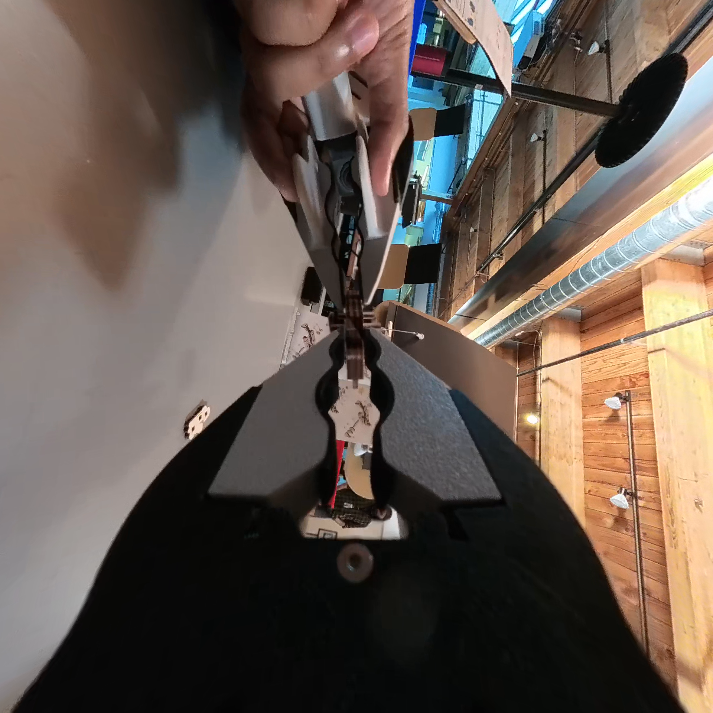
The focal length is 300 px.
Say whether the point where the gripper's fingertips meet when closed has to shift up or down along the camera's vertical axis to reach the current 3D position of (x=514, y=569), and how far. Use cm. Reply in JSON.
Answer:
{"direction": "down", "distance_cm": 5.0}

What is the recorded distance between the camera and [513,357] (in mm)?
4730

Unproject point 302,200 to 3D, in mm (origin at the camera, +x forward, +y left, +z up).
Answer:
(152, 27, 79)

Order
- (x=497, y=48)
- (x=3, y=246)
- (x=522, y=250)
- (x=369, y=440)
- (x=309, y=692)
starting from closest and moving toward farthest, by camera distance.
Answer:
1. (x=309, y=692)
2. (x=3, y=246)
3. (x=369, y=440)
4. (x=497, y=48)
5. (x=522, y=250)

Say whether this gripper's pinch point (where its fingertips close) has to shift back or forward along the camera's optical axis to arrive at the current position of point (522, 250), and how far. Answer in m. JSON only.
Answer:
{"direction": "forward", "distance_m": 3.000}

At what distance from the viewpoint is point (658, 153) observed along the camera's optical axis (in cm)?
200.9

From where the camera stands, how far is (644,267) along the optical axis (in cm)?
252.4

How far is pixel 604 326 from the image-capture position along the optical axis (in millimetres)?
3286

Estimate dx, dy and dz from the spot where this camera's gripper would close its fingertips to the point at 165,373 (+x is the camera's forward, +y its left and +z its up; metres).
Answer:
(0.005, 0.101, -0.023)

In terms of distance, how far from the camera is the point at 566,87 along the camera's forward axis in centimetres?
456.2

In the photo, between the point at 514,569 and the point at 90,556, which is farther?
the point at 90,556

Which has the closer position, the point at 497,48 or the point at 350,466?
the point at 350,466

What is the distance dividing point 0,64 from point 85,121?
22mm

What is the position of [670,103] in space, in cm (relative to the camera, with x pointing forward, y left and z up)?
(120.9, -126.9, 102.3)

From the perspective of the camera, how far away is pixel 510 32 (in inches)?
180.96

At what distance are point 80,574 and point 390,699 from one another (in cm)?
15.5

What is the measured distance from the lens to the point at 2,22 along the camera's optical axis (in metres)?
0.070

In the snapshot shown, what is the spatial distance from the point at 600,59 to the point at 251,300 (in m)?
6.387

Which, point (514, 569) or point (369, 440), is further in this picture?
point (369, 440)

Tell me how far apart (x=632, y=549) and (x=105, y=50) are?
3.859 m

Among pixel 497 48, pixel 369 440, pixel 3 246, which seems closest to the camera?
pixel 3 246

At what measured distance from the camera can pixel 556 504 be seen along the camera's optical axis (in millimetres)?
63

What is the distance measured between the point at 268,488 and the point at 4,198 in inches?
3.90

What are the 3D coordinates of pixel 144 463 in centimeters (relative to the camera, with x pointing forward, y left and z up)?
(15.3, 10.9, -5.5)

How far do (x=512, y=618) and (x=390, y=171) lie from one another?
0.608 feet

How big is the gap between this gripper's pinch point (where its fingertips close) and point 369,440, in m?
0.325

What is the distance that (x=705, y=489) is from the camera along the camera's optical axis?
6.309 feet
